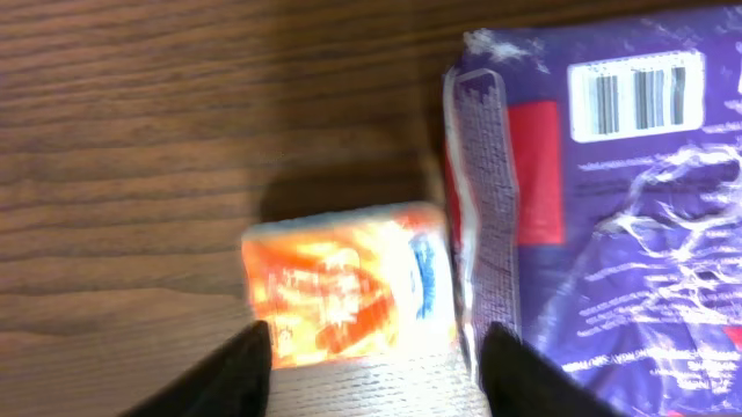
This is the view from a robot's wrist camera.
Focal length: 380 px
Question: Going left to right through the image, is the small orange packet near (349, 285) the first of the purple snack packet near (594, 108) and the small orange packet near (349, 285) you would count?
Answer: yes

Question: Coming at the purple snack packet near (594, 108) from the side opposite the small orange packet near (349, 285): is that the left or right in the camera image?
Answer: right

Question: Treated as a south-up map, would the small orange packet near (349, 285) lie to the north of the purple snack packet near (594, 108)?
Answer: yes

